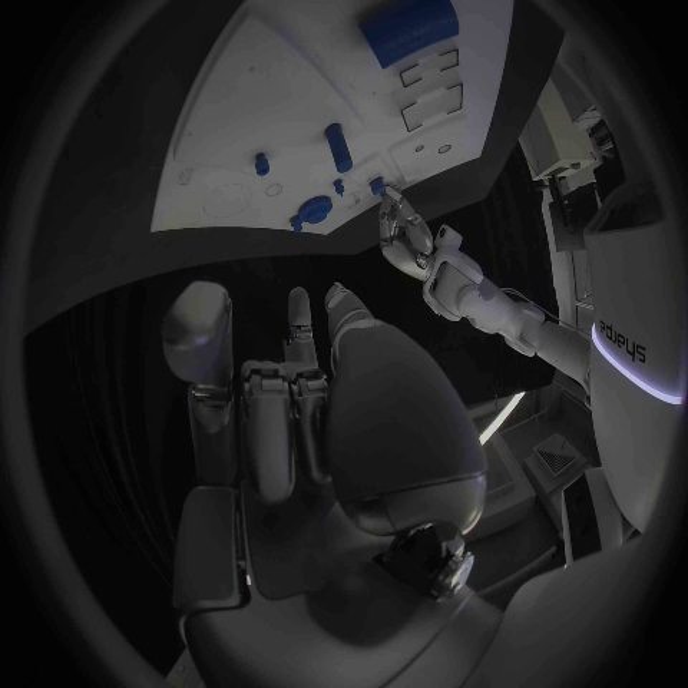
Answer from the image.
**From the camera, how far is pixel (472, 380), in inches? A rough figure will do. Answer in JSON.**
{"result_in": 44}

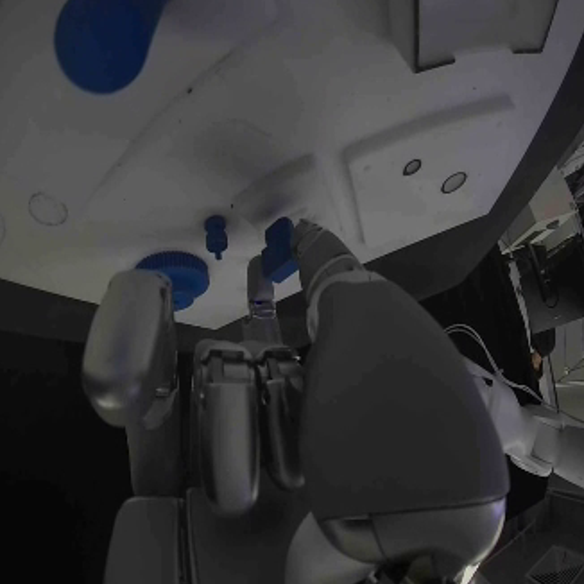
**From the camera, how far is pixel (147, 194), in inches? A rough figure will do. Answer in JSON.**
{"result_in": 5}

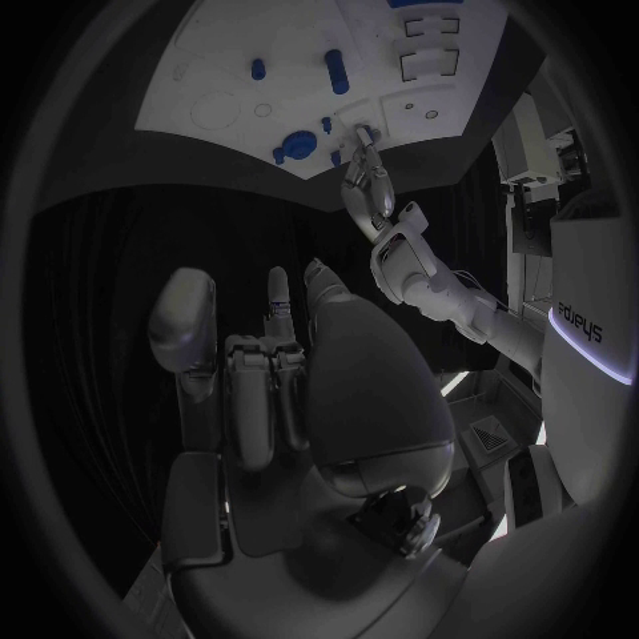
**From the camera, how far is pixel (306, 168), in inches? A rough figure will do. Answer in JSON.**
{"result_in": 14}

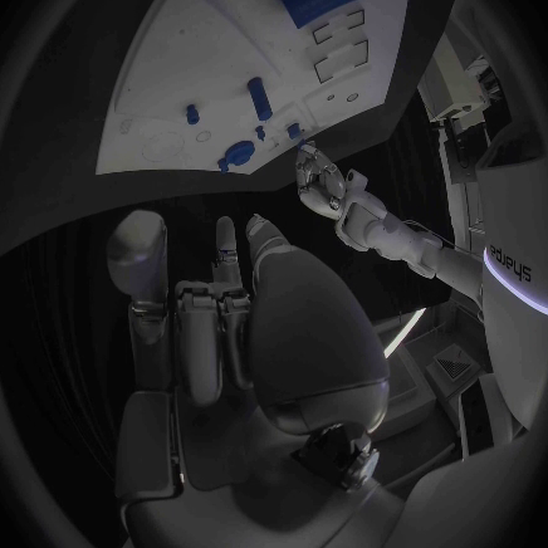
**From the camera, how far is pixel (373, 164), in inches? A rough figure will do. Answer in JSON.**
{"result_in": 41}

